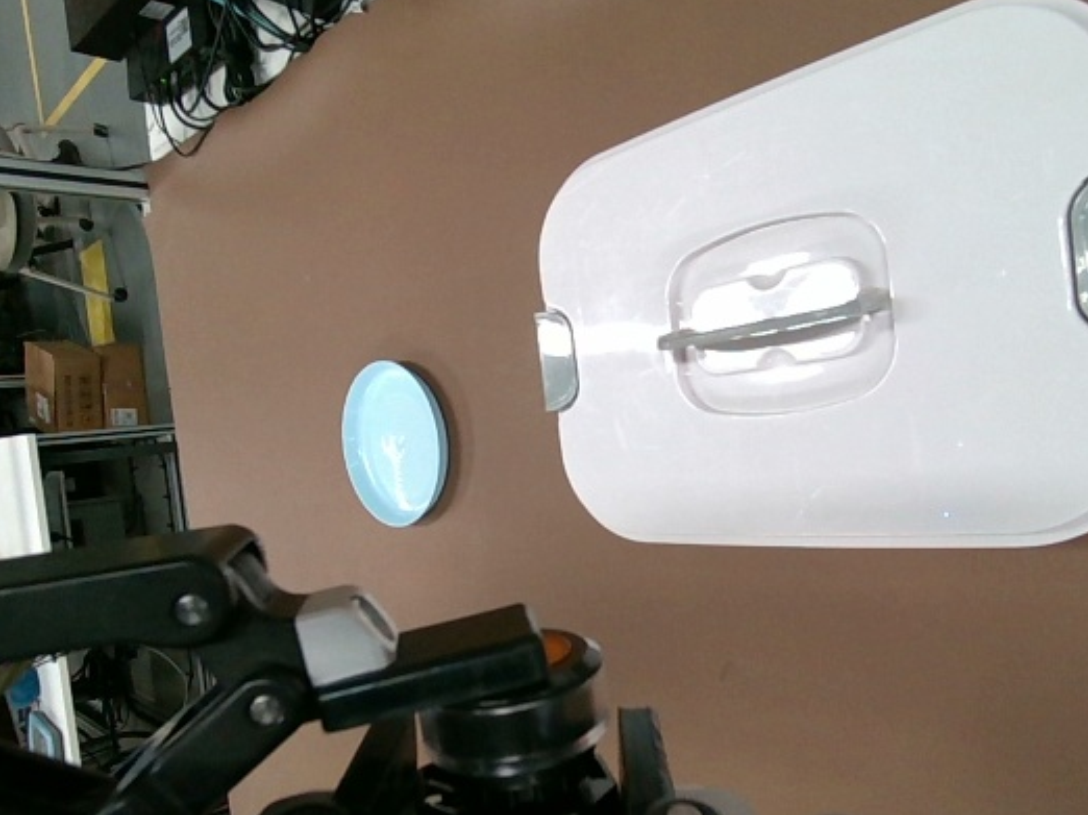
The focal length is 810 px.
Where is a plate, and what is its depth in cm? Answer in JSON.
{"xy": [392, 430], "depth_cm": 90.1}
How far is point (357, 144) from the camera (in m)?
0.92
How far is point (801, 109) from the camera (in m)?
0.39
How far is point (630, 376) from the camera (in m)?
0.48
